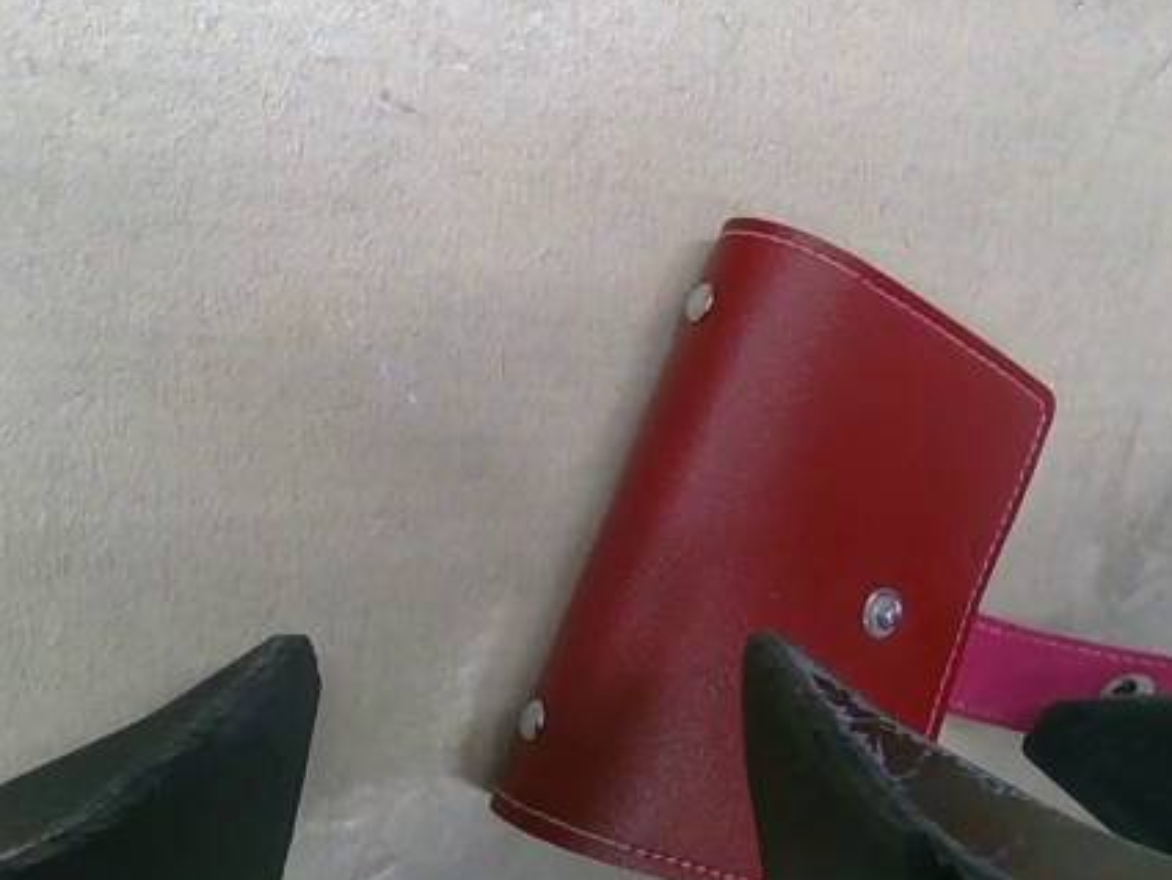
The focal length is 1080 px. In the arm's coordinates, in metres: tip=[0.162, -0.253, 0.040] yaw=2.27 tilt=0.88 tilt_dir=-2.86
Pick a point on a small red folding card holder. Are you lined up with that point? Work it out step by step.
Small red folding card holder: at (836, 448)
Spot straight below the gripper: (456, 625)
Offset right in the picture ≈ 0.058 m
Offset up in the picture ≈ 0.028 m
Picture right, in the arm's axes = (cos(yaw), sin(yaw)) = (cos(2.27), sin(2.27)) = (-0.644, 0.765)
Picture up, in the arm's axes = (-sin(yaw), cos(yaw)) = (-0.765, -0.644)
Move = offset right × picture right + offset up × picture up = 0.058 × (-0.644, 0.765) + 0.028 × (-0.765, -0.644) = (-0.059, 0.026) m
New position = tip + move = (0.162, -0.253) + (-0.059, 0.026) = (0.103, -0.227) m
Distance to move = √((-0.059)² + 0.026²) = 0.064 m
Lined up (within 0.02 m)? 0.064 ≥ 0.02, so no
